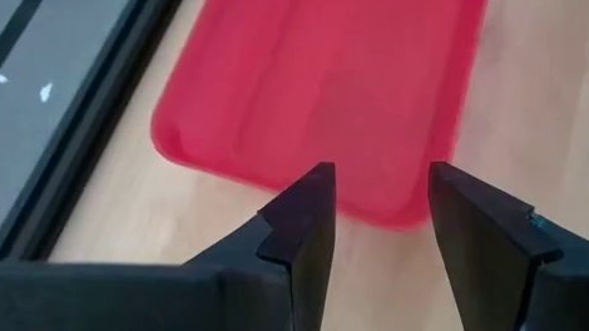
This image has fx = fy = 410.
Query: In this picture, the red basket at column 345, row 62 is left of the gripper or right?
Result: I'm going with left.
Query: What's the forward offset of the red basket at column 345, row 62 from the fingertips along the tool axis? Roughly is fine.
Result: Approx. 14cm.
